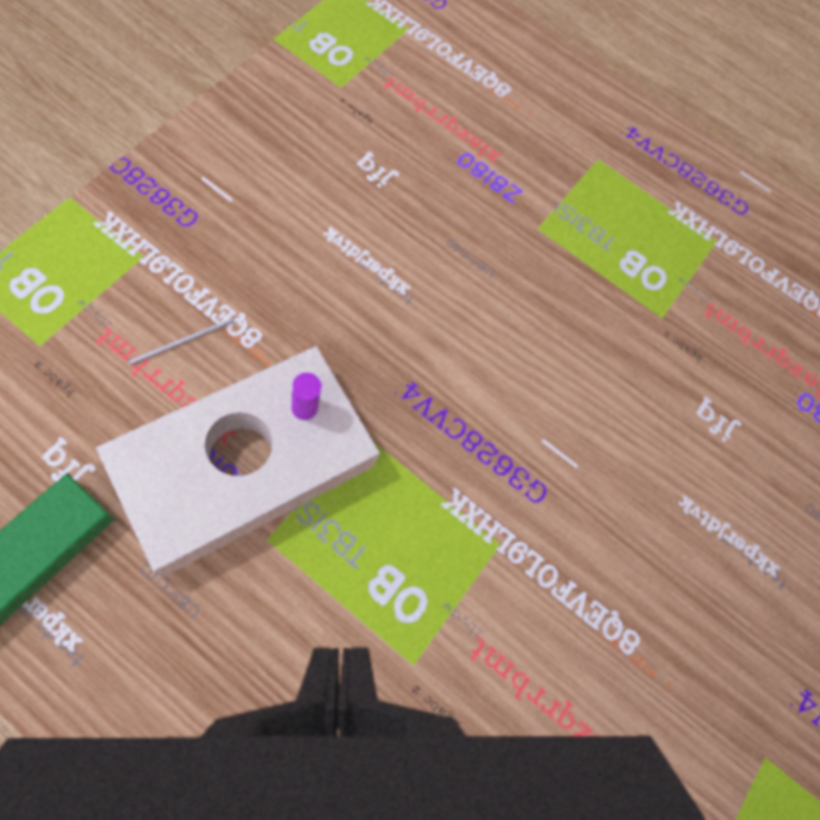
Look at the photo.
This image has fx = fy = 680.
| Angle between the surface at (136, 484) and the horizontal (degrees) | 0 |
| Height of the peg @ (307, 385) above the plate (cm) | 3.3 |
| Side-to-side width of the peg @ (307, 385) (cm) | 1.6 |
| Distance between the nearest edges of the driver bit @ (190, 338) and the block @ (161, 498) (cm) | 4.9 |
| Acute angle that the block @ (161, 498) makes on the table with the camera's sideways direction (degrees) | 31 |
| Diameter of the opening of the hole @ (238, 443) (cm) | 3.8 |
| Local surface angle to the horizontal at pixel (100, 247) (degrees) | 0 |
